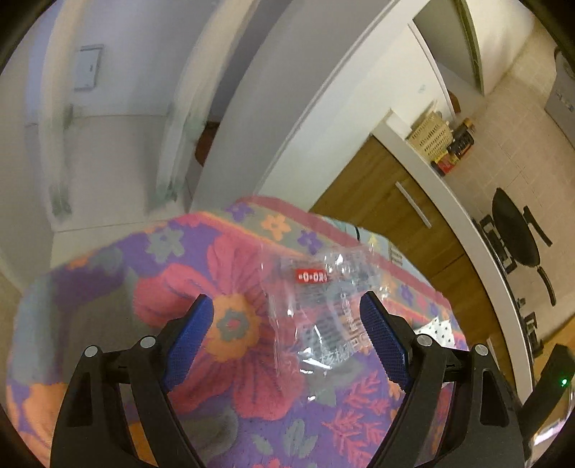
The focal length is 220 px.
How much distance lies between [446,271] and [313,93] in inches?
19.82

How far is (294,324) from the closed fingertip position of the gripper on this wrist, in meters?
0.039

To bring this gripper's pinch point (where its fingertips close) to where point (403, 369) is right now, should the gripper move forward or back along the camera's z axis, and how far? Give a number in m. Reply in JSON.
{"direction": "back", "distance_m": 0.068}

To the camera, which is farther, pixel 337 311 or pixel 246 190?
pixel 246 190

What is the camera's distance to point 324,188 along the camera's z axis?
2.256ft

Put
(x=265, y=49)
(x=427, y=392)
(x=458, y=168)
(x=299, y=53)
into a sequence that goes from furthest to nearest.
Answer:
(x=458, y=168) > (x=265, y=49) > (x=299, y=53) > (x=427, y=392)

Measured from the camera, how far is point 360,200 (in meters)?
0.611

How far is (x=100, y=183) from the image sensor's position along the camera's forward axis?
2.731ft

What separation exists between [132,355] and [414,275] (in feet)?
1.134

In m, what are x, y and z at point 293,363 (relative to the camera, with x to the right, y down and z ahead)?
(0.004, 0.089, 0.139)

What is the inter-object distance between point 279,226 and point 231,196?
0.480 m

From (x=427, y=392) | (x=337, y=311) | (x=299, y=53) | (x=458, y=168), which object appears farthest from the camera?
(x=458, y=168)

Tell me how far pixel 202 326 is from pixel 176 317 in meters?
0.037

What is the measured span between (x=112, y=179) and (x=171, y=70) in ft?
3.126

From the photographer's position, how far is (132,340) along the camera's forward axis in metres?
0.098

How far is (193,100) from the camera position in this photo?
528 mm

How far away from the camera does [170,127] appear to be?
58.3 cm

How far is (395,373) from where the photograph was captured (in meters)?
0.068

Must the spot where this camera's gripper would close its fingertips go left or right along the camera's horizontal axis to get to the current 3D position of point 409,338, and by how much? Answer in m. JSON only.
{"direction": "right", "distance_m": 0.050}

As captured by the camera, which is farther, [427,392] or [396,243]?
[396,243]

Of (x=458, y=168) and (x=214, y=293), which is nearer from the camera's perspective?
(x=214, y=293)

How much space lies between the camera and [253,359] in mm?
130

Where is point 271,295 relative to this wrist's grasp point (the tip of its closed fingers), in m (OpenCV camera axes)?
(-0.012, 0.008, 0.032)

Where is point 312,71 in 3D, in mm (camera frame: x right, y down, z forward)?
(50, -339, 353)

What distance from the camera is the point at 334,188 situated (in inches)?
26.68

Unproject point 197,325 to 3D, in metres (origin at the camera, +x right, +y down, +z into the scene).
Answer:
(-0.042, 0.041, 0.093)

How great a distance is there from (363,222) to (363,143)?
230 millimetres
